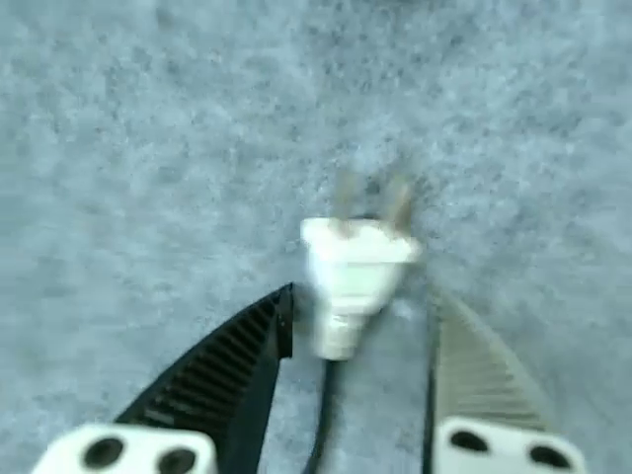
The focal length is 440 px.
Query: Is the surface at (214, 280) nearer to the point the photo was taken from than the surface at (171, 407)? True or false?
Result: false
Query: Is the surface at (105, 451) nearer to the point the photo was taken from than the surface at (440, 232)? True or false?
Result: true
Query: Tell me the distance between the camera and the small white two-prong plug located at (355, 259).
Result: 10.6 cm
